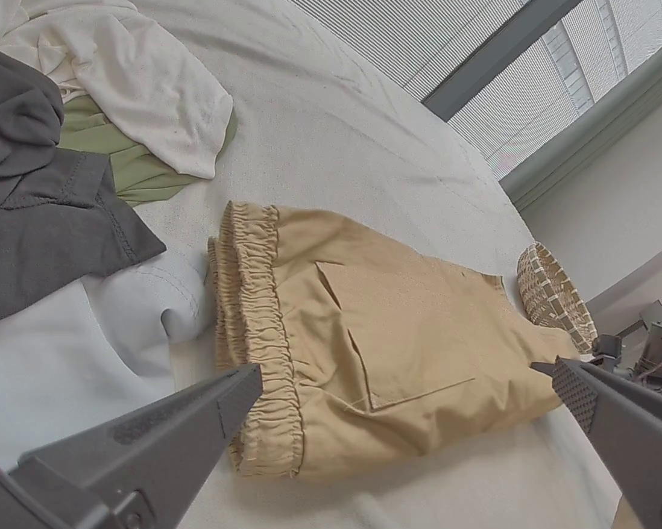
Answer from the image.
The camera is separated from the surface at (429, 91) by 128.7 cm.
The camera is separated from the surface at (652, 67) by 90.7 cm.
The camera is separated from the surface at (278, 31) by 54.7 cm.
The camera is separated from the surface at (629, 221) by 133.0 cm.
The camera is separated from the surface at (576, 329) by 45.4 cm.
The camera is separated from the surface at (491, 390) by 23.9 cm.
